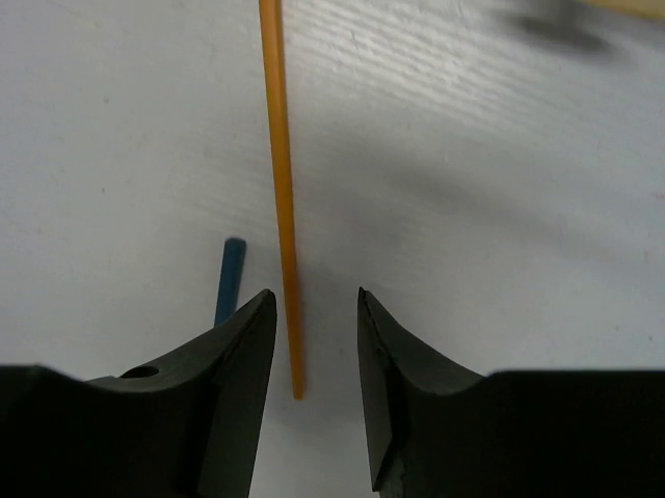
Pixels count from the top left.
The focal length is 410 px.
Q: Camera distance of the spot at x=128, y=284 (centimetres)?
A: 17.4
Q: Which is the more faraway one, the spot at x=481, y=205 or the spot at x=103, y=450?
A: spot at x=481, y=205
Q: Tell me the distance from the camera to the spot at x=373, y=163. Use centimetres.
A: 14.9
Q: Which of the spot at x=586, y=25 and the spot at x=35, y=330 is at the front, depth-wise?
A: spot at x=586, y=25
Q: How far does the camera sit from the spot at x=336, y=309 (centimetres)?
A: 16.9
